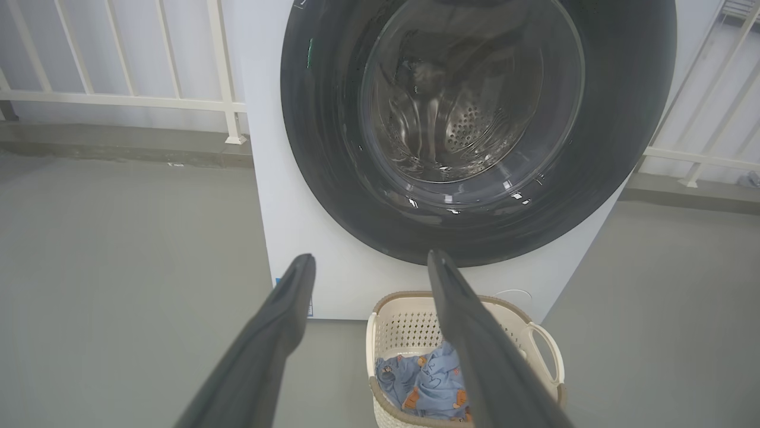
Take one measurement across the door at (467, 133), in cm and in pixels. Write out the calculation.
True span ≈ 48.6 cm
Endpoints: (287, 133), (653, 133)
Span in pixels = 653 - 287 = 366 px
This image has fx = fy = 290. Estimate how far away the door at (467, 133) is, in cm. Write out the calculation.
Depth = focal length × true span / span in pixels = 290 × 48.6 / 366 = 38.5 cm
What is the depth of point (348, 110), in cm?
38.7
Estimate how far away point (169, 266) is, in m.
0.743
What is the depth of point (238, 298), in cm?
67.9
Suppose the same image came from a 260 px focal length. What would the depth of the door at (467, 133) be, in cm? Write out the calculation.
Depth = focal length × true span / span in pixels = 260 × 48.6 / 366 = 34.5 cm
